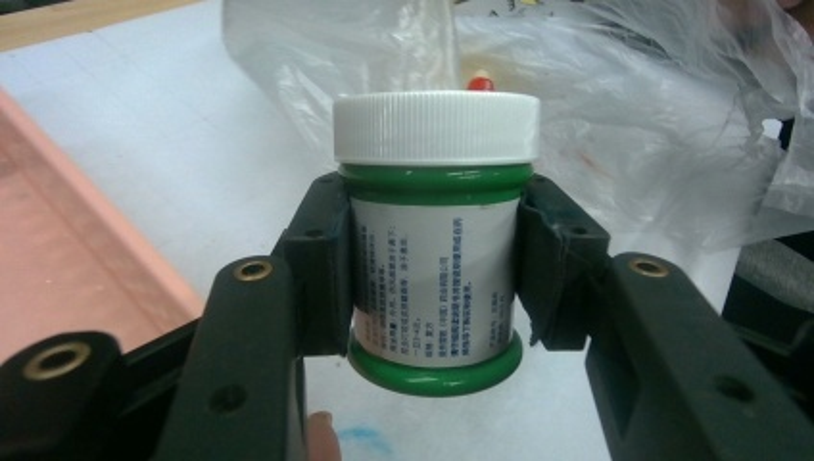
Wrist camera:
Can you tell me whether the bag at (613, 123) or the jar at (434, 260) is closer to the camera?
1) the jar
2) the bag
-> 1
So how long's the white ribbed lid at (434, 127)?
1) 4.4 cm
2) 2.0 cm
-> 1
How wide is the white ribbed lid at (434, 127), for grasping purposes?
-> 1.4 cm
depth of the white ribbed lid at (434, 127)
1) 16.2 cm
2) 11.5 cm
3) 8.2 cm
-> 3
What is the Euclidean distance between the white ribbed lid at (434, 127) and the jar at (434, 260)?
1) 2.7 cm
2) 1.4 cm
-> 1
